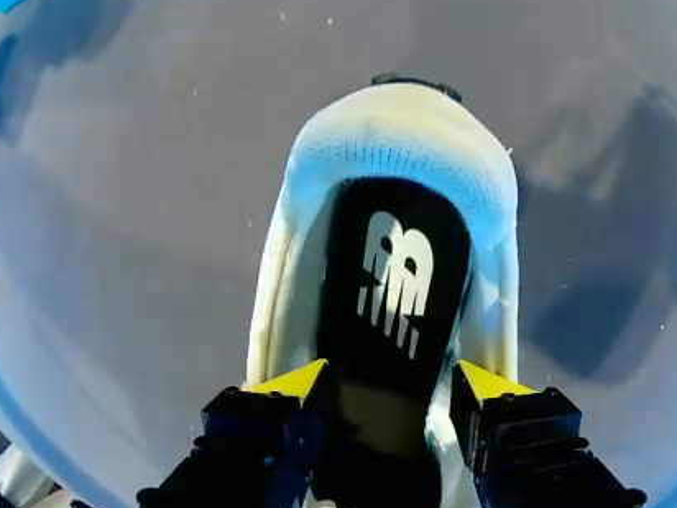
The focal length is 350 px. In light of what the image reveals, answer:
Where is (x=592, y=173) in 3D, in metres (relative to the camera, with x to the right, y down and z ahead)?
(0.138, -0.044, 0.149)

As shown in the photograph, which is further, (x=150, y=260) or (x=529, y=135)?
(x=150, y=260)

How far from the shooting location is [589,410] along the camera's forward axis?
0.174 meters

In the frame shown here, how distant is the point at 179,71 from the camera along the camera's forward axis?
171mm

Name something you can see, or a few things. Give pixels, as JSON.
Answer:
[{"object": "black insole", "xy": [386, 309]}]

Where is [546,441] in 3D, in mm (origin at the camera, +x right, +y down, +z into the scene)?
(46, 45, 62)

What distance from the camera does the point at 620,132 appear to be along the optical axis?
141 mm

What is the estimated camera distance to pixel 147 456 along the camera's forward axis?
0.234m

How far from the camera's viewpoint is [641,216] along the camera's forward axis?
0.147m

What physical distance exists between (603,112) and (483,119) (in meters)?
0.078

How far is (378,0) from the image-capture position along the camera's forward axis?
0.489 ft

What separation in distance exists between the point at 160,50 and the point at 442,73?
173mm

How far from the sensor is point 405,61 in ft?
0.505

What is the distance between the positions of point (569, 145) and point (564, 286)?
0.079 meters

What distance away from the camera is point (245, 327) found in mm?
192

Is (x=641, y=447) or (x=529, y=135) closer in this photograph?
(x=529, y=135)

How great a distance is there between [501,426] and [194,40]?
23.1 cm
